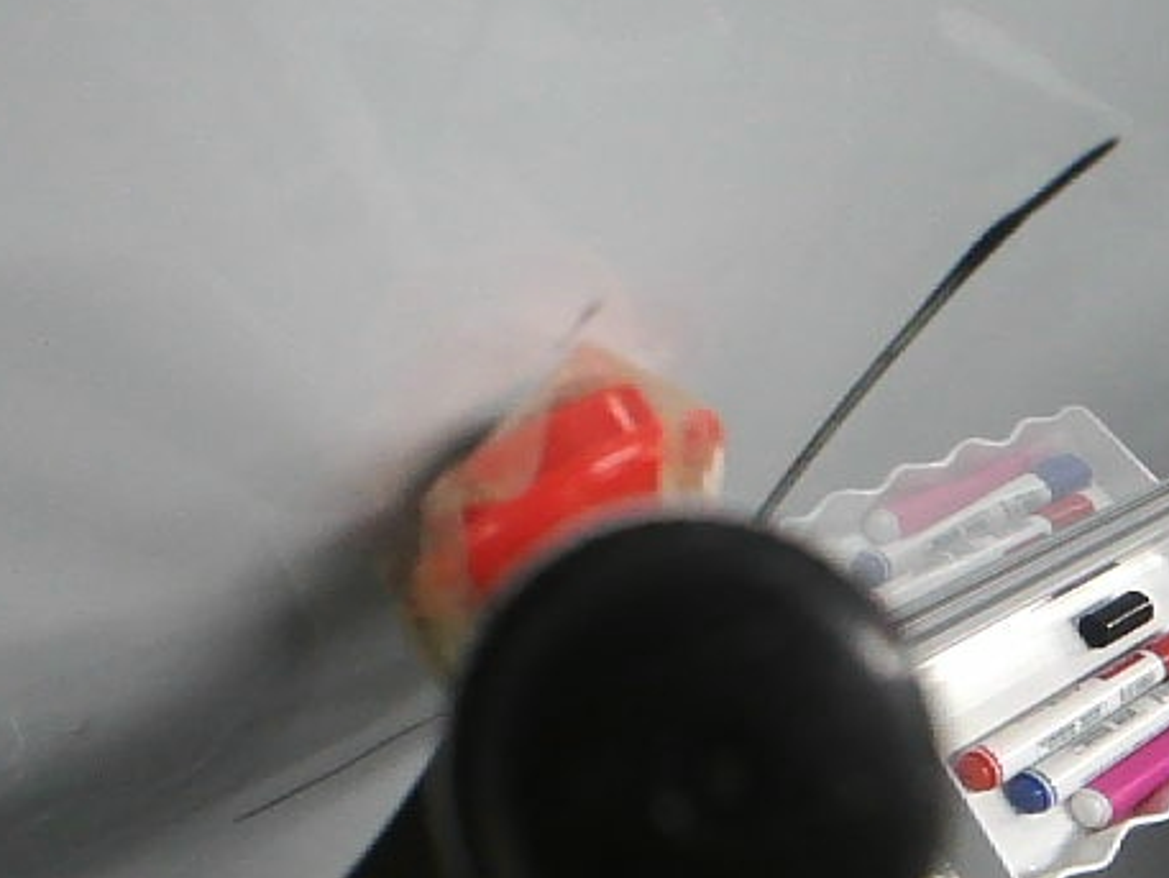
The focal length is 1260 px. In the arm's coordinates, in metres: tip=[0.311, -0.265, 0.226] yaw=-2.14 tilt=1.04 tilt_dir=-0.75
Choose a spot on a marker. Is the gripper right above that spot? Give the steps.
Marker: pixel (1078, 707)
Where the gripper would land: (578, 779)
Error right in the picture ≈ 0.298 m
Error up in the picture ≈ 0.171 m
Picture right, in the arm's axes = (cos(yaw), sin(yaw)) = (cos(-2.14), sin(-2.14)) = (-0.539, -0.842)
Picture up, in the arm's axes = (-sin(yaw), cos(yaw)) = (0.842, -0.539)
Move = error right × picture right + error up × picture up = 0.298 × (-0.539, -0.842) + 0.171 × (0.842, -0.539) = (-0.017, -0.343) m
Target = tip + move = (0.311, -0.265) + (-0.017, -0.343) = (0.294, -0.608) m
Distance to move = √((-0.017)² + (-0.343)²) = 0.343 m
Lined up (within 0.02 m)? 0.343 ≥ 0.02, so no
